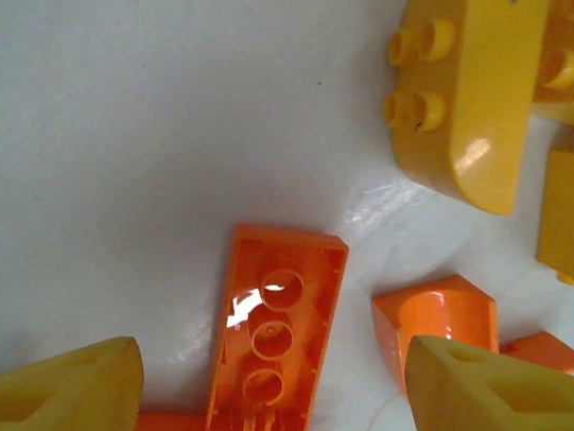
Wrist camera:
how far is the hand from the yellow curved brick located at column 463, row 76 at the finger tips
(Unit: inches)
about 2.9 in
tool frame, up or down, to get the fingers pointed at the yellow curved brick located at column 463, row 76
up
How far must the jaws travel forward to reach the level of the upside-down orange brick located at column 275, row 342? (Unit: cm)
about 2.4 cm
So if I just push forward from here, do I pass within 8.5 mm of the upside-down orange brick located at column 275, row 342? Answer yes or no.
no
